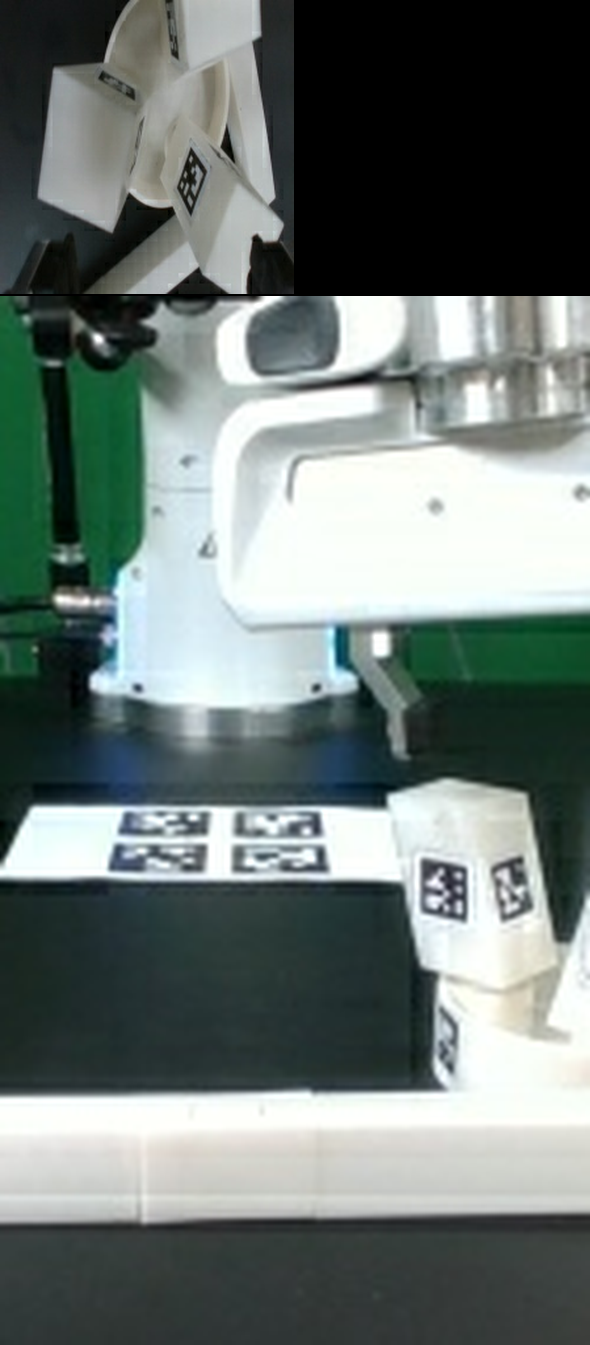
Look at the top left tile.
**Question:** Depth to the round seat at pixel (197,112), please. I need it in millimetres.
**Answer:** Roughly 184 millimetres

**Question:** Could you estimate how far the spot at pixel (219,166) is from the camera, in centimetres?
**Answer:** Roughly 11.9 centimetres

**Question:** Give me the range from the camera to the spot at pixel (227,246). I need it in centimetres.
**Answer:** Roughly 11.3 centimetres

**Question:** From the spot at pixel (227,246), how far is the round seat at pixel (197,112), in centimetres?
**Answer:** Roughly 8.5 centimetres

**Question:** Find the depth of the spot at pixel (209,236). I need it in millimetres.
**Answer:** Roughly 116 millimetres

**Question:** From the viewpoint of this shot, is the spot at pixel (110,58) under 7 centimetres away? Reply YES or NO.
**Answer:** NO

